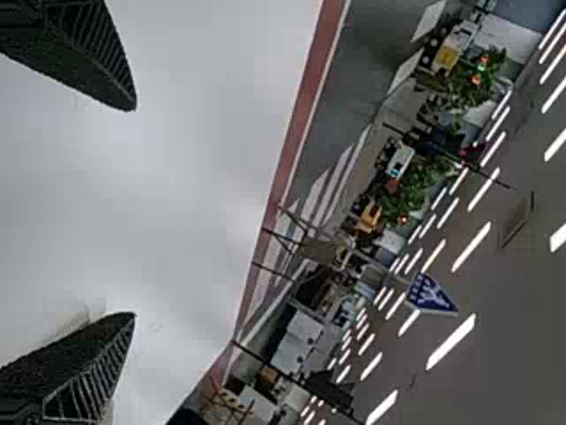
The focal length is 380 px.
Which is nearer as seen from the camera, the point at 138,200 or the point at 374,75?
the point at 138,200

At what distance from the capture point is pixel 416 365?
596.3cm

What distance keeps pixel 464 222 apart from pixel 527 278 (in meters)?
3.821

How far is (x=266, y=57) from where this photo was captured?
0.441 metres

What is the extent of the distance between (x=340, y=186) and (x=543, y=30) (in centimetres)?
714.2

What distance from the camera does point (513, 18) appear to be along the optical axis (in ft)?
29.835

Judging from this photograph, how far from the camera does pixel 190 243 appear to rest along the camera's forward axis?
1.703 ft

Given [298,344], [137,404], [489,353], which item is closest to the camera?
[137,404]

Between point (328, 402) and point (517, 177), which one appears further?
point (517, 177)

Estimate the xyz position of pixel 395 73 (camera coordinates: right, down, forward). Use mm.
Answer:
(1743, -2153, 5869)

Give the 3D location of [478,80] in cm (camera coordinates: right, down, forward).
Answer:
(410.4, -276.8, 788.8)

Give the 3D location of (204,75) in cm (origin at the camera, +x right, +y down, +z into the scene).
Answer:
(-7.3, -12.7, 35.5)

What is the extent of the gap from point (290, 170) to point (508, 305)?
118.28 inches

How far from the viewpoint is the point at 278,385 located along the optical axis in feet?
30.103

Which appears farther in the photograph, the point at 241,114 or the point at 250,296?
the point at 250,296

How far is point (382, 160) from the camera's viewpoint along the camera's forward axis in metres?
8.817

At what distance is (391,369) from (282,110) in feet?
23.741

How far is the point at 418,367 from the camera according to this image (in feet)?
19.159

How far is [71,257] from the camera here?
32.2 cm

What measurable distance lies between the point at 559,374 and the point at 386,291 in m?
7.041

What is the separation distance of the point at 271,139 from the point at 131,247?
27.6cm

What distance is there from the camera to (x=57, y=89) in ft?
0.762

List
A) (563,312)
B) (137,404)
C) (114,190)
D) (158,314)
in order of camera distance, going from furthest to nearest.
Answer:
(563,312), (137,404), (158,314), (114,190)
